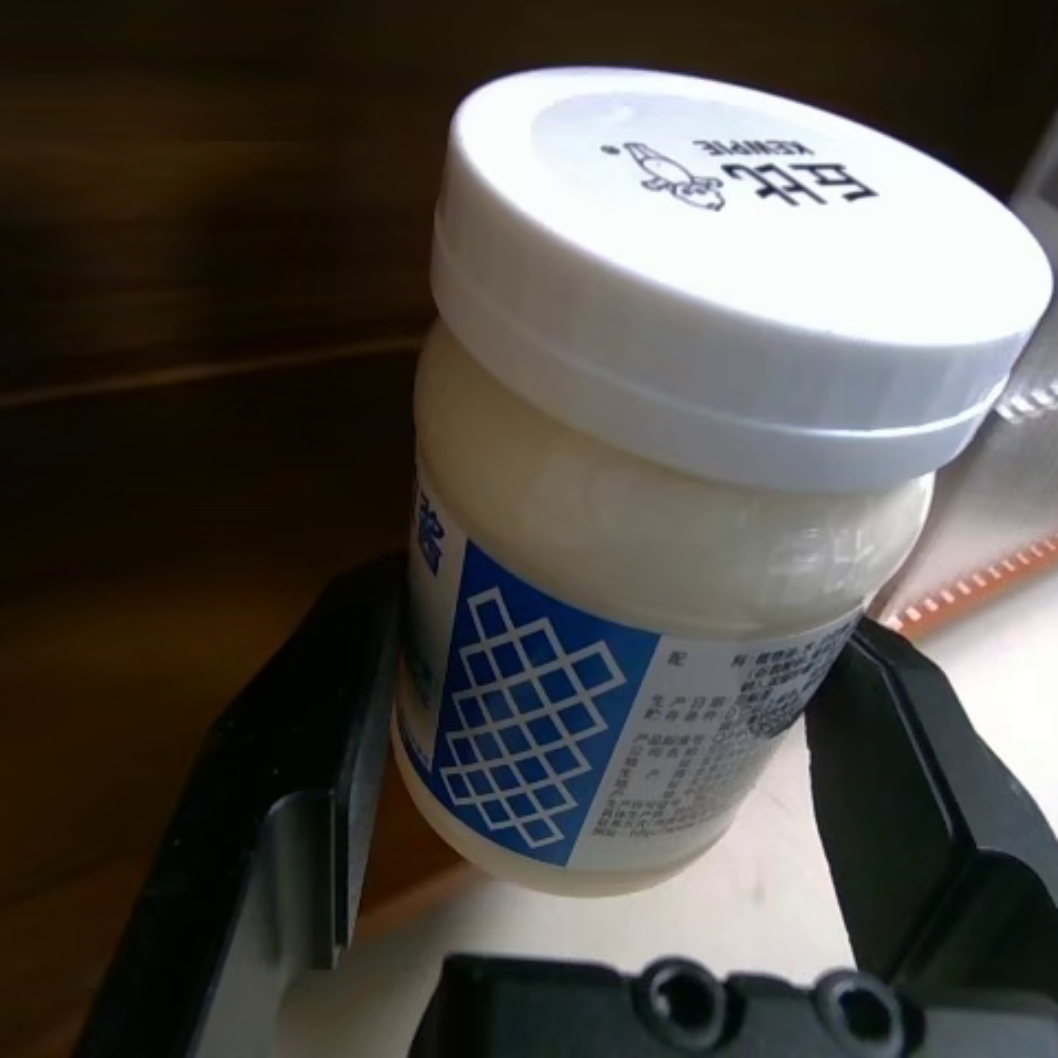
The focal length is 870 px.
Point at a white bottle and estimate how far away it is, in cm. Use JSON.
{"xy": [732, 314], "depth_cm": 5.5}
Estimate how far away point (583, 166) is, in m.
0.07
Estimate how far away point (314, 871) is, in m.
0.07
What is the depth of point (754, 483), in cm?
6.2
